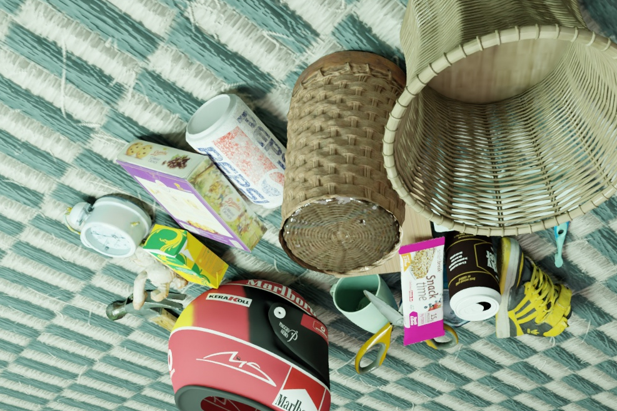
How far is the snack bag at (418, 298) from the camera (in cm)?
85.4
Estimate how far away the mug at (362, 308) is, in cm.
94.1
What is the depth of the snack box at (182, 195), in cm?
72.1
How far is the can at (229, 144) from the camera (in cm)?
69.2
